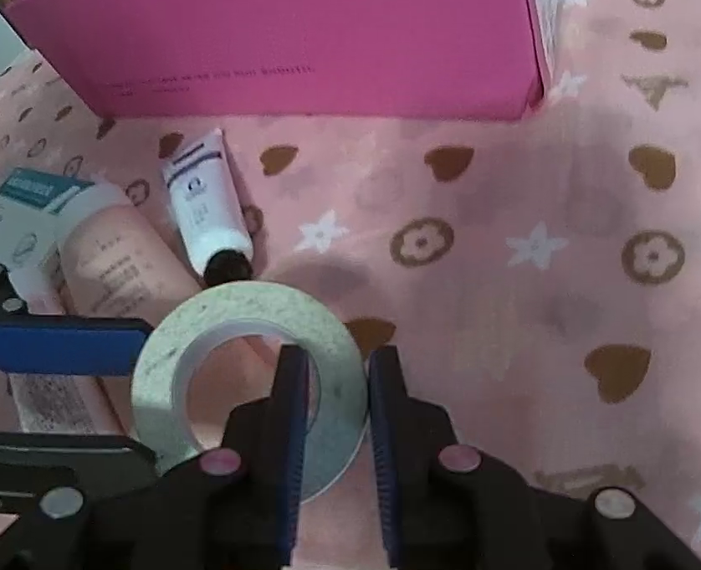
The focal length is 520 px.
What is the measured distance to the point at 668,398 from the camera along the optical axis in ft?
0.387

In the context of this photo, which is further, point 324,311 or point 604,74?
point 604,74

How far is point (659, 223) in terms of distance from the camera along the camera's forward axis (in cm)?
14.4

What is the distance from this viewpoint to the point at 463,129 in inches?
7.67

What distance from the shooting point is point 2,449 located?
88 mm

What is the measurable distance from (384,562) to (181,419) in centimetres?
6.5

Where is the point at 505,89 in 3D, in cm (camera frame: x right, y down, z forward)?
(5.8, -7.1, 17.5)

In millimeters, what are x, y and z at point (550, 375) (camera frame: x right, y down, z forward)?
(56, 26, 135)

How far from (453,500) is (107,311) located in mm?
144

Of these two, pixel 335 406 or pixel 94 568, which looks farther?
pixel 335 406

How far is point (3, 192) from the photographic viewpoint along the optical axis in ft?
0.907

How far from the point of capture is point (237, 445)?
88 millimetres

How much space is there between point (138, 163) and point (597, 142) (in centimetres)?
23.0

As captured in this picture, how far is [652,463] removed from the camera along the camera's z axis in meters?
0.112

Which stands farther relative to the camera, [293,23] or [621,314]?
[293,23]

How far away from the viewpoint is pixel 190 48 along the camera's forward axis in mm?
214

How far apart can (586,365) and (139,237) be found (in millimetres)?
167

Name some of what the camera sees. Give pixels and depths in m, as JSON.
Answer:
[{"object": "tape roll", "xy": [223, 331], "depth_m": 0.128}]
